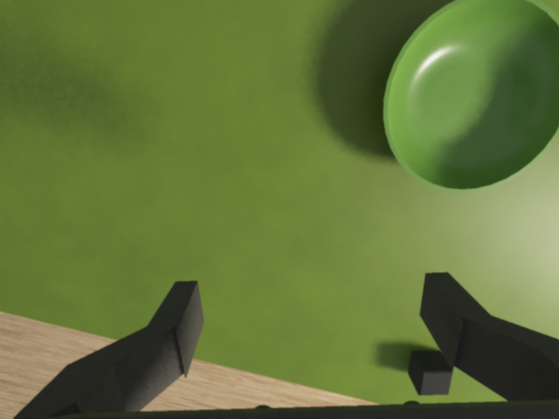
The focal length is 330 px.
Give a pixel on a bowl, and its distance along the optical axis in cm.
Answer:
(479, 93), 24.2 cm

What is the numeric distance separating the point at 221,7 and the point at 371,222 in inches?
7.81

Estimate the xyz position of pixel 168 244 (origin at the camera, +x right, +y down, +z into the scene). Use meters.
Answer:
(-0.096, 0.031, 0.283)

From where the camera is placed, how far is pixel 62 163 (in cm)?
25.9

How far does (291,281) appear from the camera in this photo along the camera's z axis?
296 millimetres

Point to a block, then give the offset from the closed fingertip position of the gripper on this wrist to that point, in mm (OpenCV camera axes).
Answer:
(430, 373), offset (122, 108, 145)

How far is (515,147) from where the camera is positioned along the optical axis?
240 mm

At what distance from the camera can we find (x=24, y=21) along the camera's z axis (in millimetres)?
227

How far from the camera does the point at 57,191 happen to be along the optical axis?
0.267 m

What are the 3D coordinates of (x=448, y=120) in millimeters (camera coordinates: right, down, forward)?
(128, -67, 248)

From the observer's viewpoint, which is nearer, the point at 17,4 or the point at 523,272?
the point at 17,4

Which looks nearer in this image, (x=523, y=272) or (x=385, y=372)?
(x=523, y=272)

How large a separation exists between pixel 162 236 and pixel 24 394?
188.8 cm

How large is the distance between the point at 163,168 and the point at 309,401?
5.424ft

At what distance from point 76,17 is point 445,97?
0.883 ft

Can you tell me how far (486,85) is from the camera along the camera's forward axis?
24.1 cm

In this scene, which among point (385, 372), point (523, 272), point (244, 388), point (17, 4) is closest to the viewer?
point (17, 4)

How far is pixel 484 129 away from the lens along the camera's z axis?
0.823 feet

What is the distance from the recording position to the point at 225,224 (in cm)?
27.8
